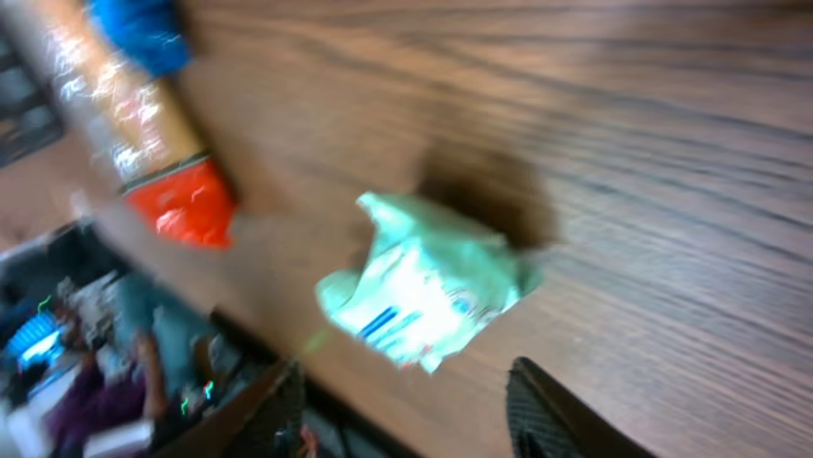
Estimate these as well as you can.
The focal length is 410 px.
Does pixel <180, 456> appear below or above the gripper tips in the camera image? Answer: Pixel <180, 456> appears below the gripper tips in the camera image.
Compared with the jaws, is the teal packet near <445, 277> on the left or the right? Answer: In this image, the teal packet near <445, 277> sits on the gripper's right.
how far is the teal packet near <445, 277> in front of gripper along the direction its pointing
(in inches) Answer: The forward offset of the teal packet near <445, 277> from the gripper's fingertips along the approach axis is 2.2 in.
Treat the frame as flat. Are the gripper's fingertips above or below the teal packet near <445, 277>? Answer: The gripper's fingertips appear below the teal packet near <445, 277> in the frame.
